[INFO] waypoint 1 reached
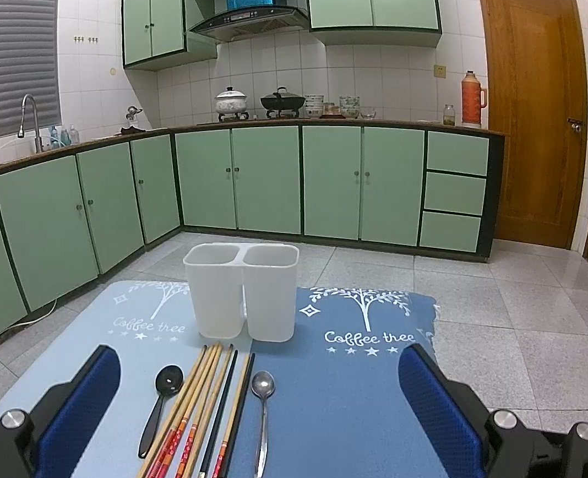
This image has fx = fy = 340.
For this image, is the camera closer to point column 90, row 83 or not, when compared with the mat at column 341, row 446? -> no
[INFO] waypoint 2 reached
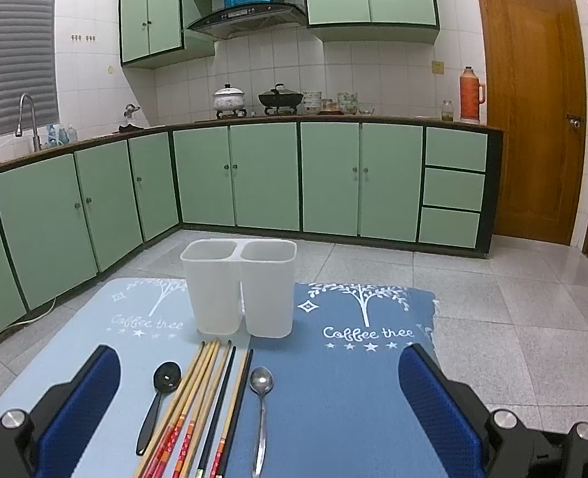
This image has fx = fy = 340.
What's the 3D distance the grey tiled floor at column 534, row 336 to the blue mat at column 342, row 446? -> 52.5 inches
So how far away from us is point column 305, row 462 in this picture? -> 10.8 inches
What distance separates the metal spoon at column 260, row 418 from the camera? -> 12.7 inches
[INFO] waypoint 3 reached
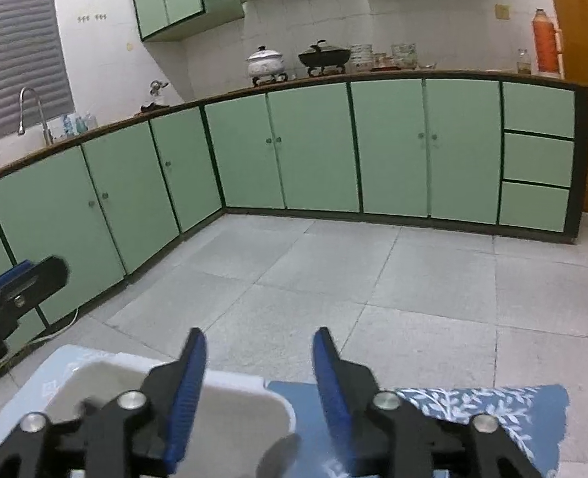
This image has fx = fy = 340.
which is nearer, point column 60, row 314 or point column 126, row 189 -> point column 60, row 314
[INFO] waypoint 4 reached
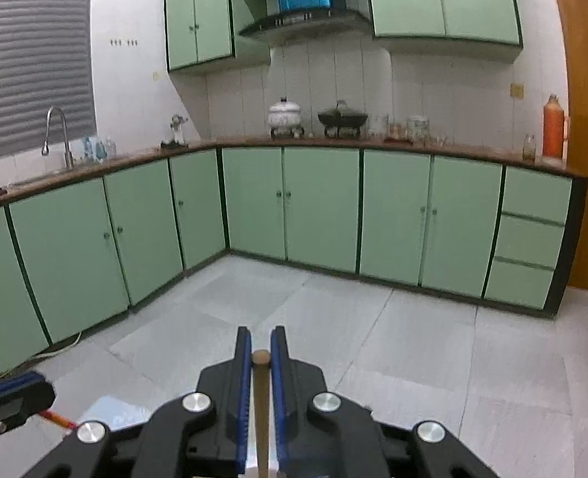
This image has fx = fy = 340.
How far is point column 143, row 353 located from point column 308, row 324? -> 30.5 inches
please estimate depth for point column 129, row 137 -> 80.0 inches
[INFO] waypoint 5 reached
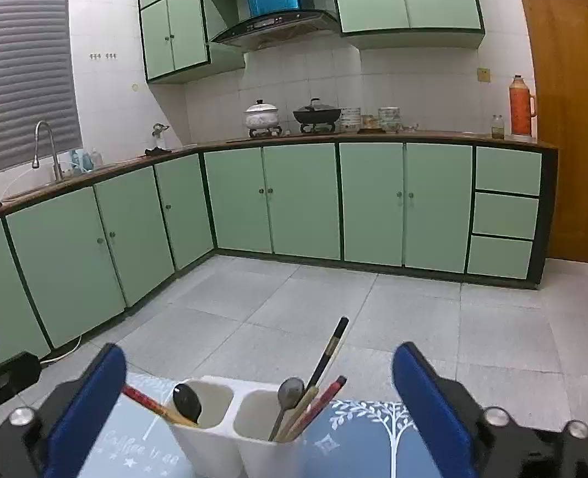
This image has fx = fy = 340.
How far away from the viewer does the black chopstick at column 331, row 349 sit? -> 12.5 inches
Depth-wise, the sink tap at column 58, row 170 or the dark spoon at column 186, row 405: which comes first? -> the dark spoon
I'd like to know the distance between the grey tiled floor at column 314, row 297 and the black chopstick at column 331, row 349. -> 56.5 inches
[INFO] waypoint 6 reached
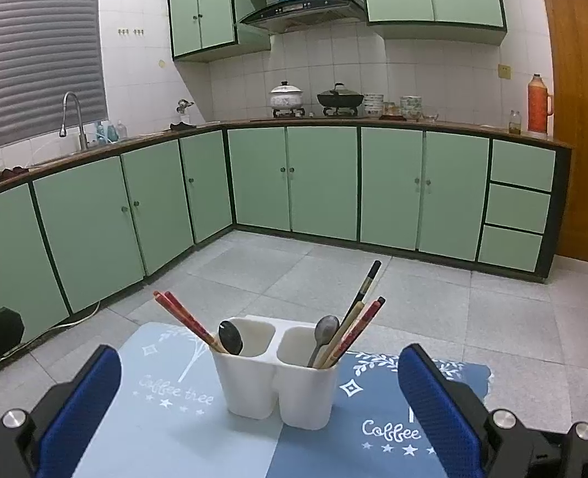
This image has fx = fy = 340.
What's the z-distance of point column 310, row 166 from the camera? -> 79.3 inches
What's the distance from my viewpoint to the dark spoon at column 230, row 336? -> 16.0 inches
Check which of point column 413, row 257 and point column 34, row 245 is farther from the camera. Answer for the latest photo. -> point column 413, row 257
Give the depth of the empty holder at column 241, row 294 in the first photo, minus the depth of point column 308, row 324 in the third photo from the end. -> -43.7 inches
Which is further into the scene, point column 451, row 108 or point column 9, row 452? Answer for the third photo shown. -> point column 451, row 108
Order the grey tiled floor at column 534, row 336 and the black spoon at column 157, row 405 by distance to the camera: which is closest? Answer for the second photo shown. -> the black spoon
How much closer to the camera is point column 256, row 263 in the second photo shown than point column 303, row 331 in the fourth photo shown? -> 42.8 inches
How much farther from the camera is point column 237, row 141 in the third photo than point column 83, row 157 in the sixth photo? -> 24.8 inches
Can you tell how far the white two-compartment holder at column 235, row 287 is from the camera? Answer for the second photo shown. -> 17.4 inches
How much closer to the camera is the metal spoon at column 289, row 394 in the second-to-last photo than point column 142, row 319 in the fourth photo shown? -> 49.0 inches
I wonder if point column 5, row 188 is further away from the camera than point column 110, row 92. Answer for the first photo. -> no
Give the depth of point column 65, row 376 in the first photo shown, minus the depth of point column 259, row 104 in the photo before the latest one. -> -69.6 inches
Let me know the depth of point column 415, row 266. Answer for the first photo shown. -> 72.6 inches
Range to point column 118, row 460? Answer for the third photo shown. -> 2.1 inches
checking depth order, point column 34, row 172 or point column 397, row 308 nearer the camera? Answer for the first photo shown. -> point column 397, row 308
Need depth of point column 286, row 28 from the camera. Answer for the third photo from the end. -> 68.4 inches
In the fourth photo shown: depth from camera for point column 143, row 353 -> 52.2 inches
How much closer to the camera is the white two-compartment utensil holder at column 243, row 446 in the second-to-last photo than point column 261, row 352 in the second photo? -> 5.9 inches
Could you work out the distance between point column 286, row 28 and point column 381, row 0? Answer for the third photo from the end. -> 24.0 inches
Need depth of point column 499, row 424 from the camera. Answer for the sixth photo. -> 2.6 inches
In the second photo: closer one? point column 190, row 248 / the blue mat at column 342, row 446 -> the blue mat at column 342, row 446
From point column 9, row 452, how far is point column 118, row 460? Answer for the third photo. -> 1.2 inches
